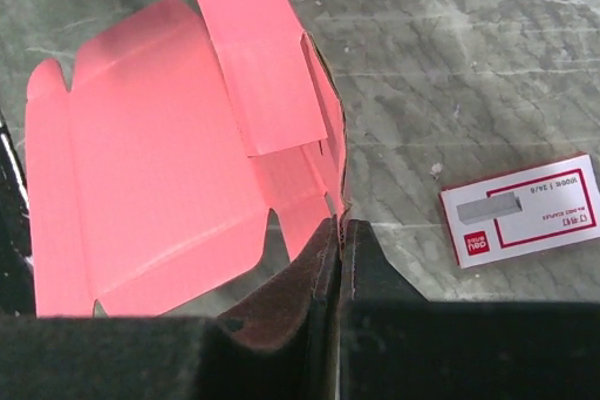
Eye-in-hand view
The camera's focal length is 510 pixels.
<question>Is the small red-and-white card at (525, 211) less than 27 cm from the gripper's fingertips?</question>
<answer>Yep.</answer>
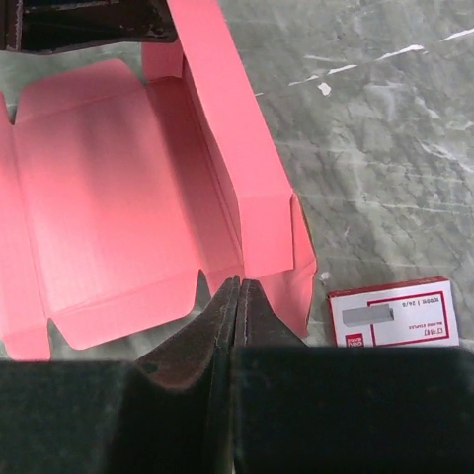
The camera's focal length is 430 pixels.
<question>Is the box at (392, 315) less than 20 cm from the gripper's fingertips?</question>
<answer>Yep.</answer>
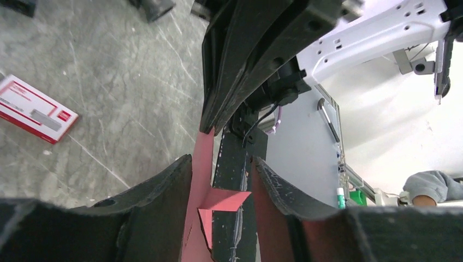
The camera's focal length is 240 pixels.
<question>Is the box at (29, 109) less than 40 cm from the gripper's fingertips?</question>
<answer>Yep.</answer>
